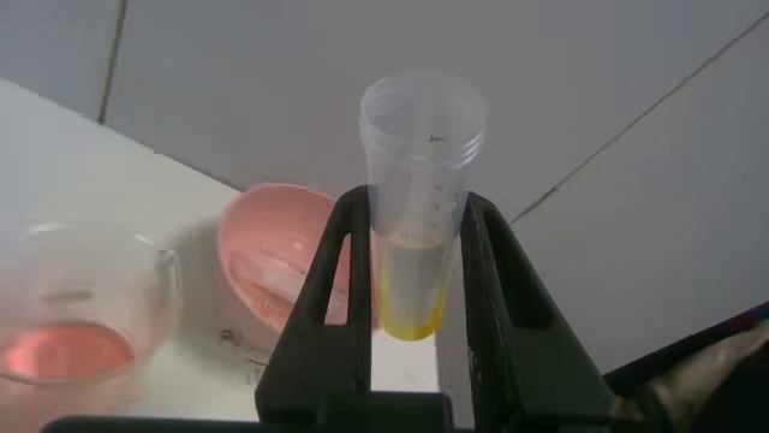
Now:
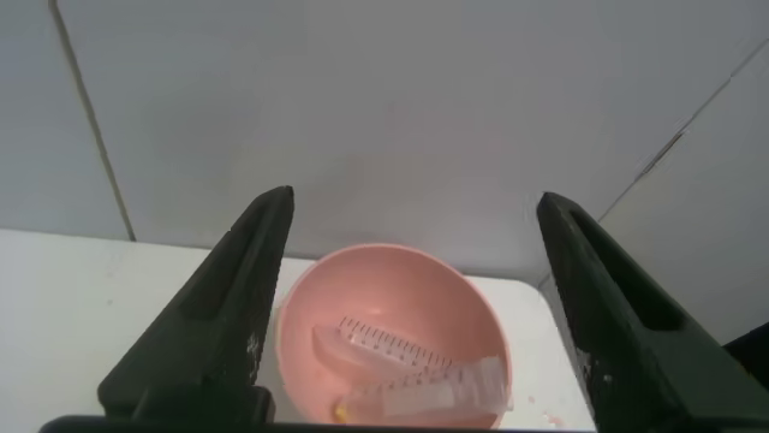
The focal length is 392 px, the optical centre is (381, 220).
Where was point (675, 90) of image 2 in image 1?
[557, 155]
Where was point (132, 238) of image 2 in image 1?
[100, 118]
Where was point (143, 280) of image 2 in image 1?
[99, 155]
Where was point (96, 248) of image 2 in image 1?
[62, 113]
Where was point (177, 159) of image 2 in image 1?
[178, 63]
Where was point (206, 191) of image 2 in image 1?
[189, 100]
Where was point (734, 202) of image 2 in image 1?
[580, 260]
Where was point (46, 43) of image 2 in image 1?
out of view
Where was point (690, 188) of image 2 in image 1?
[554, 237]
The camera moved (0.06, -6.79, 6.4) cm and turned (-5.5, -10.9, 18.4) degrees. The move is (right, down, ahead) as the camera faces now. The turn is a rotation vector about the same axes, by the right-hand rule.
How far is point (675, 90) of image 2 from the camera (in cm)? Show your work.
In image 1: (557, 155)
Lens distortion: small
With the camera's turn undone = (557, 155) rotated by (5.5, 10.9, -18.4) degrees = (620, 34)
Disparity in y = 34 − 90 = -56 px
Pixels from centre = 34 − 220 = -186 px
Depth = (focal length × move down − pixels from centre × move ahead) ÷ disparity = (392 × (-6.79) − (-186) × 6.4) ÷ (-56) = (-2661.68 − (-1190.4)) ÷ (-56) = -1471.28 ÷ (-56) = 26.3 cm
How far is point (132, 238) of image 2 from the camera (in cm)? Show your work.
In image 1: (100, 118)
Lens distortion: small
With the camera's turn undone = (100, 118) rotated by (5.5, 10.9, -18.4) degrees = (175, 166)
Disparity in y = 166 − 238 = -72 px
Pixels from centre = 166 − 220 = -54 px
Depth = (focal length × move down − pixels from centre × move ahead) ÷ disparity = (392 × (-6.79) − (-54) × 6.4) ÷ (-72) = (-2661.68 − (-345.6)) ÷ (-72) = -2316.08 ÷ (-72) = 32.2 cm
